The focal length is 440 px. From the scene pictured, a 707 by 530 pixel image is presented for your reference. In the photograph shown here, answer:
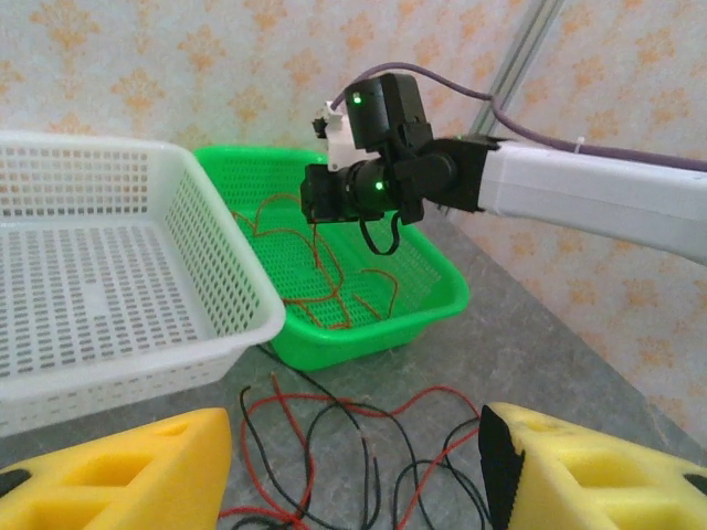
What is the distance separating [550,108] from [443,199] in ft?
1.758

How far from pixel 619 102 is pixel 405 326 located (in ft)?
1.818

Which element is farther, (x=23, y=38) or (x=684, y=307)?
(x=684, y=307)

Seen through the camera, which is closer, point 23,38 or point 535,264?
point 23,38

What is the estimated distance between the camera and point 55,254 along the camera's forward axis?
1.576 feet

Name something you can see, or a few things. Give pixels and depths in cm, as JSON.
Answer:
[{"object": "green basket", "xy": [365, 337], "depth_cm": 40.5}]

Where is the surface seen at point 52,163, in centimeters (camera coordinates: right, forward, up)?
(-33.9, 49.3, 11.7)

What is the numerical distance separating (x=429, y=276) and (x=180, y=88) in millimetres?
398

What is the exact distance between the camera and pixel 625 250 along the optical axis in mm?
701

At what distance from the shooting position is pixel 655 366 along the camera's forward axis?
0.681 m

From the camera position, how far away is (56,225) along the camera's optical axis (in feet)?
1.693

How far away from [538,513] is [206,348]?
0.296 metres

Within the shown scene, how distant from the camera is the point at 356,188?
0.448 metres

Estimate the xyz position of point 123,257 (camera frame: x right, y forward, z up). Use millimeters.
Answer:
(-266, 510, 10)

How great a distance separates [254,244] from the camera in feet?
2.014

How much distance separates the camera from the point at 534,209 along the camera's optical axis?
337mm

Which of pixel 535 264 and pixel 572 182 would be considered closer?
pixel 572 182

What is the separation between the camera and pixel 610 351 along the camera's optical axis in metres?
0.734
